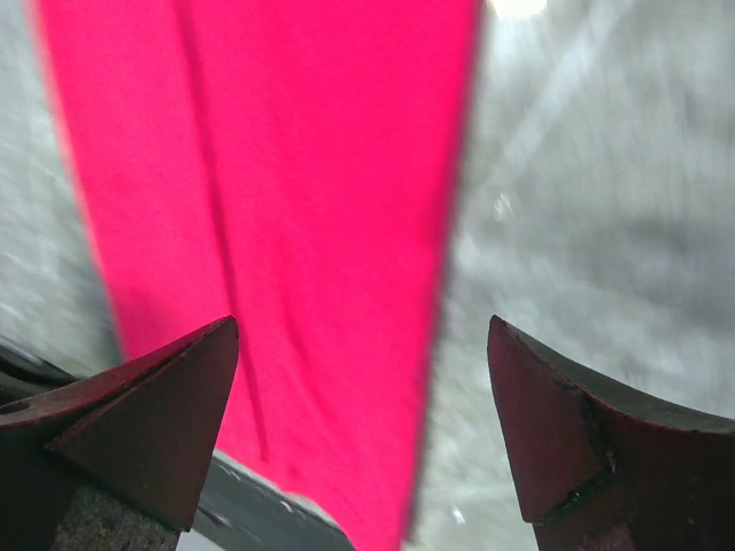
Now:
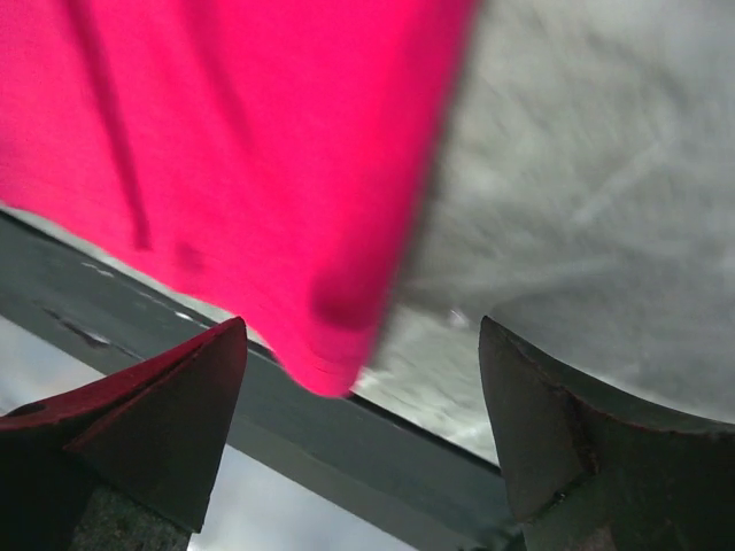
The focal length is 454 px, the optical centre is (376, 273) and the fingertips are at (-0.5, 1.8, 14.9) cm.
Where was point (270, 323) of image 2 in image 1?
[341, 512]
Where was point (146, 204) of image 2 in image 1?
[268, 437]
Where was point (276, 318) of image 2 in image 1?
[345, 509]
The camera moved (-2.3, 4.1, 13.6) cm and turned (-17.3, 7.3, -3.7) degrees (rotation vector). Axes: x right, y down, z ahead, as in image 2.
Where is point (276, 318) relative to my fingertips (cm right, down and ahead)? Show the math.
Match in image 1: (345, 509)
Lens distortion: small, but there's too little parallax to triangulate reliably
Depth by eye ≈ 18.3 cm
Right of the camera = (x - centre x) * depth / focal length = (276 - 376) * 18.3 / 454 = -4.0 cm
Down from the camera = (y - centre y) * depth / focal length = (318 - 273) * 18.3 / 454 = 1.8 cm
From the fingertips = (right, down, depth) - fingertips = (-4.0, 1.8, 18.3) - (-0.5, 1.8, 14.9) = (-3.5, 0.0, 3.4) cm
Between the fingers? no
